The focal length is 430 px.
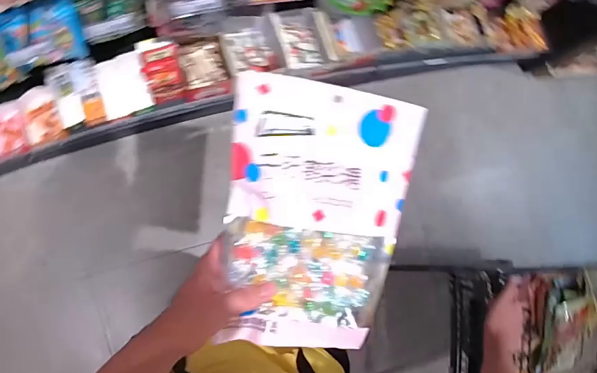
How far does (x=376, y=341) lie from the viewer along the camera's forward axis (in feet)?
4.76

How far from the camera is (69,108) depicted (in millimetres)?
1151

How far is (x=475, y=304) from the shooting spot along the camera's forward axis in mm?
966

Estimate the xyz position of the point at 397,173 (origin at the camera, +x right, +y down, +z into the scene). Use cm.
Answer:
(9.3, -1.4, 39.5)

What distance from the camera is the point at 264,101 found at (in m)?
0.36

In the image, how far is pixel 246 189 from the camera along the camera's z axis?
36.8 cm

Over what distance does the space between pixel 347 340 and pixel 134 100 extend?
1.03 m

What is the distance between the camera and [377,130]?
38.7 cm

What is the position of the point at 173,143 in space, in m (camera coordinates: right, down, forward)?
(-0.404, -0.146, 1.364)

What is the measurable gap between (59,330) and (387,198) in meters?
1.30

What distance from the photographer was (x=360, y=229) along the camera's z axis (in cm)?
39.2

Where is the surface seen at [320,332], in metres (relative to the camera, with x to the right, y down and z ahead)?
(0.025, 0.141, 0.405)

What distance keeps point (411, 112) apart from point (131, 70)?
3.329 ft

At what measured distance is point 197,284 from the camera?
368mm

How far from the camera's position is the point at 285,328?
39.4 cm

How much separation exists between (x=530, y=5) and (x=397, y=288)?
114.6 centimetres
